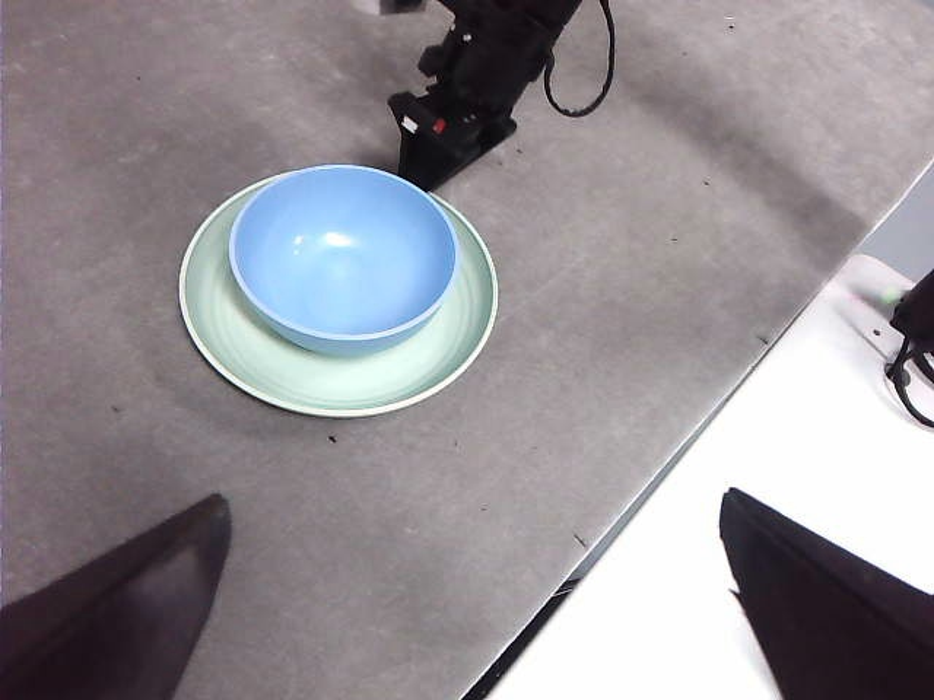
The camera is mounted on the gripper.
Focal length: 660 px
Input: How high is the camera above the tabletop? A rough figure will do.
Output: The camera is at 0.37 m.
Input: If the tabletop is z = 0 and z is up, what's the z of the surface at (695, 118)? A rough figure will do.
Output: It's 0.00 m up.
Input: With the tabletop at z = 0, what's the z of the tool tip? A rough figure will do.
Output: The tips are 0.25 m up.
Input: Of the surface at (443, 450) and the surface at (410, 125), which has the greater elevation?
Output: It's the surface at (410, 125).
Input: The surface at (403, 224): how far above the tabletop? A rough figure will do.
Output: It's 0.03 m up.
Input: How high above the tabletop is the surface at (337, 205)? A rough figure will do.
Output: Its height is 0.03 m.
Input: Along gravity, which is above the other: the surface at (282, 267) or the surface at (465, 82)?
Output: The surface at (465, 82) is higher.
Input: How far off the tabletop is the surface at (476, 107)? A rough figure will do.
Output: Its height is 0.08 m.
